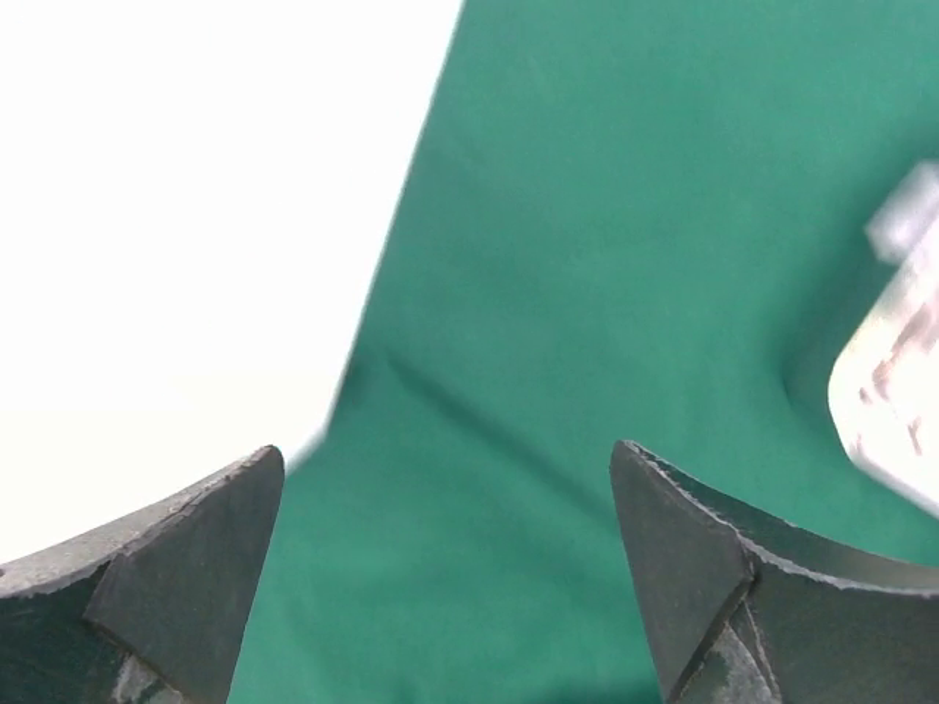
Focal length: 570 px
Looking at the gripper, is the cloth at (643, 184) off to its left or its right?
right

Give me the depth of the cloth at (643, 184). Use centimetres. Roughly is fine.
25

